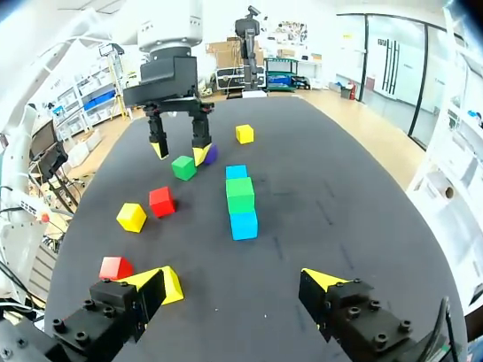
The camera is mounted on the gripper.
More than 5 centimetres wide: is that true of the green cube @ column 239, row 189?
(A) No (B) Yes

A

length the green cube @ column 239, row 189 please
(A) 2 centimetres (B) 4 centimetres

B

Is the small red cube @ column 160, row 201 nearer the camera than the green cube @ column 239, row 189, or is it the reverse?
(A) the small red cube (B) the green cube

B

